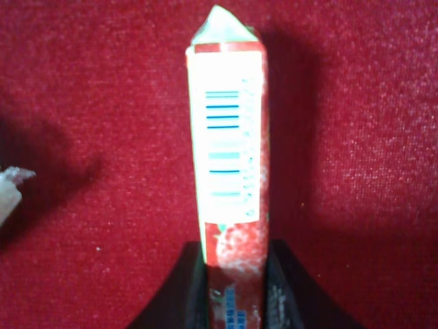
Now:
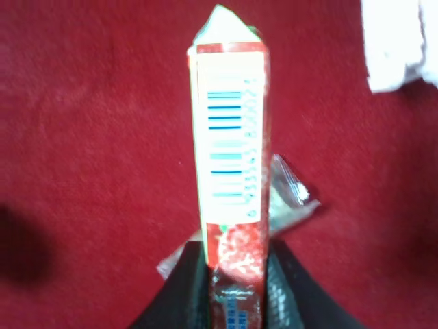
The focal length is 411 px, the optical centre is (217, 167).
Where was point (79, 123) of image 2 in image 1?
out of view
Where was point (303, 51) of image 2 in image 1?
out of view
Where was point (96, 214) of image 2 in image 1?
out of view
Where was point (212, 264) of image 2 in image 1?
moved
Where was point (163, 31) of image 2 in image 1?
out of view
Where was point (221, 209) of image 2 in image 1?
moved
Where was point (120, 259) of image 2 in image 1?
out of view
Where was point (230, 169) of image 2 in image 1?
moved
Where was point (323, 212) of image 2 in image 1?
[90, 186]
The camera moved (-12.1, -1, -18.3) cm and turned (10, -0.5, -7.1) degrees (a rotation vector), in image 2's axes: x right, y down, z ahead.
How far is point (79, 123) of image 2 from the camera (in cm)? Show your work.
In image 1: out of view, so can't triangulate
Estimated depth: about 32.2 cm
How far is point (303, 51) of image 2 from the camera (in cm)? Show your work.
In image 1: out of view, so can't triangulate
Estimated depth: about 28.7 cm
